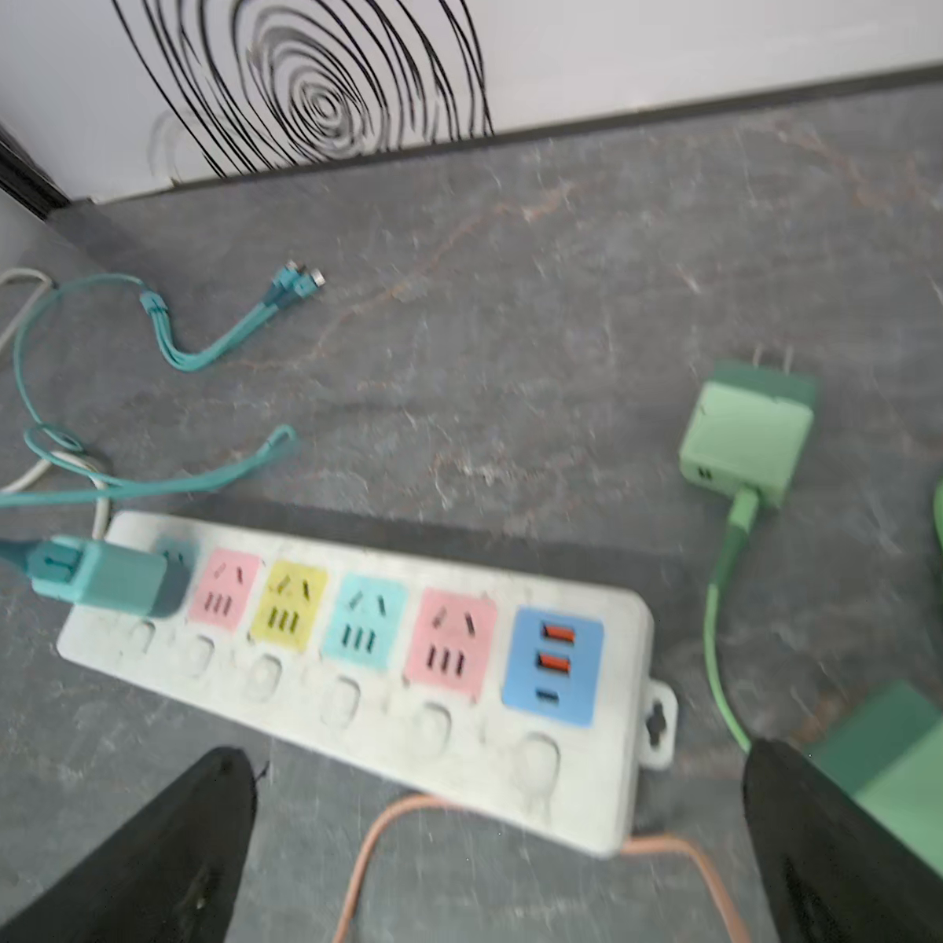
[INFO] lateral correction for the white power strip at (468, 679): Left.
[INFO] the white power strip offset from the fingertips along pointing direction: 8.3 centimeters.
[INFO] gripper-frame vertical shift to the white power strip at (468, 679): Down: 6.8 centimeters.
